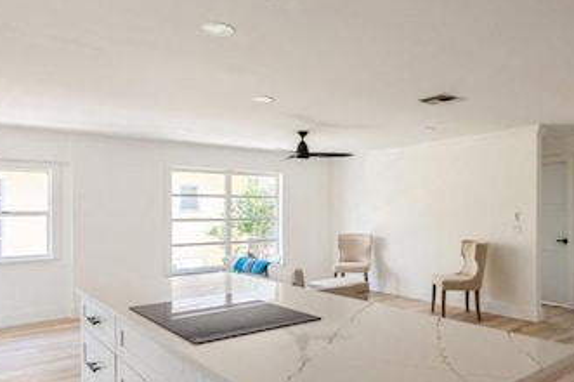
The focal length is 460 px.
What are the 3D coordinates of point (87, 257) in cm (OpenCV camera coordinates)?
(-246, 87, 632)

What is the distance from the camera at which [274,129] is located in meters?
5.58

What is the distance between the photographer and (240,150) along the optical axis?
747cm

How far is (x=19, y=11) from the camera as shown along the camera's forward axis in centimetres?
250

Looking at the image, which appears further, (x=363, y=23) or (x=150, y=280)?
(x=150, y=280)

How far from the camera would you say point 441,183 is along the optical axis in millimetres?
6278

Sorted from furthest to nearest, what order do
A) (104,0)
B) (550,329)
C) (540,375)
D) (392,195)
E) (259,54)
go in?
(392,195), (550,329), (259,54), (104,0), (540,375)

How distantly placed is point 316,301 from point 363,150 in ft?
16.8

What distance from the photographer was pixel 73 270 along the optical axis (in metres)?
6.24

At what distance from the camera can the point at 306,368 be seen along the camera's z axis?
4.42 ft

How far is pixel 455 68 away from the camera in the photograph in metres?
3.02

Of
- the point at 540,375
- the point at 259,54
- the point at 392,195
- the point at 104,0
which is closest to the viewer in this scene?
the point at 540,375

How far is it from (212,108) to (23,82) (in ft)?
4.69

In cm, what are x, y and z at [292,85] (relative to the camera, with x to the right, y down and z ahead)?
(7, -80, 361)

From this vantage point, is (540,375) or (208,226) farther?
(208,226)

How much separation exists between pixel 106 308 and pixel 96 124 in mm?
3679

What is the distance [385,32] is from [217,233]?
17.7ft

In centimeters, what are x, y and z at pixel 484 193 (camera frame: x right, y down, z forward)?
(260, 4, 564)

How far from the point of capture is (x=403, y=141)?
20.8ft

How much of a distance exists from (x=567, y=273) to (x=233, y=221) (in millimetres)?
5030

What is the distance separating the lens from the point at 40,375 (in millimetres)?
4107

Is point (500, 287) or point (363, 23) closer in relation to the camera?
point (363, 23)

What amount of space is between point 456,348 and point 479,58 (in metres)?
2.01
